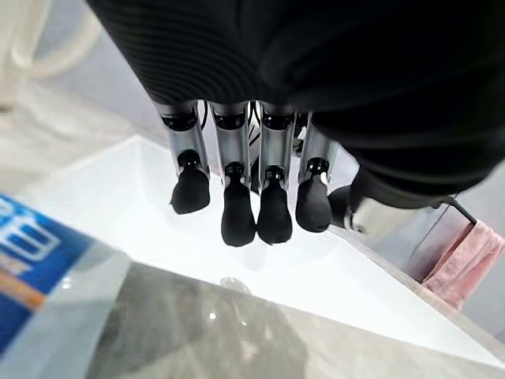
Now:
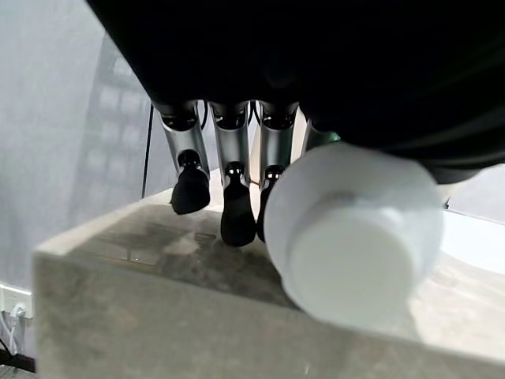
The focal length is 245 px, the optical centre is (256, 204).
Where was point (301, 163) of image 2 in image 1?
moved
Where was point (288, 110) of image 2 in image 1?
on the gripper
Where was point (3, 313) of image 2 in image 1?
out of view
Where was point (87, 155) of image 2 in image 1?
out of view
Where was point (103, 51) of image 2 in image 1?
out of view
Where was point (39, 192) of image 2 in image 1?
out of view
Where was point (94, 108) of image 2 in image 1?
out of view
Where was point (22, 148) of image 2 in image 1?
out of view
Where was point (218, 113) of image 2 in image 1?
on the gripper
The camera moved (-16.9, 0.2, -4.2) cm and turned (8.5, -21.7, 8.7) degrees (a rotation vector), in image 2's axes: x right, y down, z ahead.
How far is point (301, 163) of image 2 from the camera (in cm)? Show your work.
Match in image 1: it moved, so can't triangulate
Depth by eye ≈ 6.9 cm
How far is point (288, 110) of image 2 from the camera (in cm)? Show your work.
Match in image 1: it moves with the camera, so can't triangulate
Depth by eye ≈ 10.7 cm
